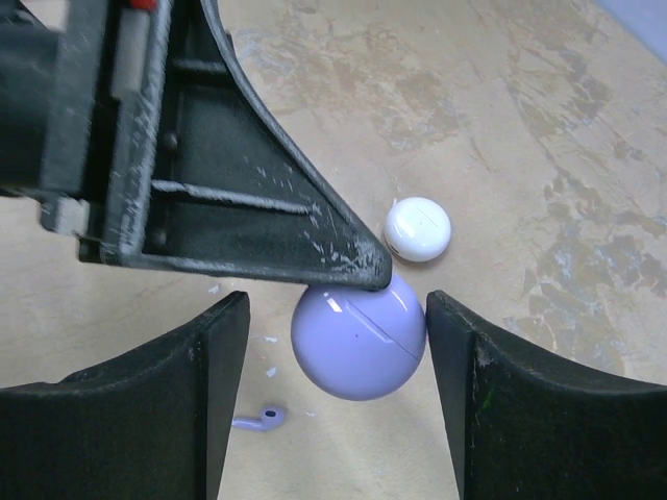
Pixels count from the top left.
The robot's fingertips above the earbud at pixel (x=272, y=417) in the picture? yes
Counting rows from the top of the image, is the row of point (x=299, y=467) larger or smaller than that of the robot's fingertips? larger
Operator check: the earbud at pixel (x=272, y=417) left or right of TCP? left
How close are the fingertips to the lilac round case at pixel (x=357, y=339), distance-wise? around 1.7 cm
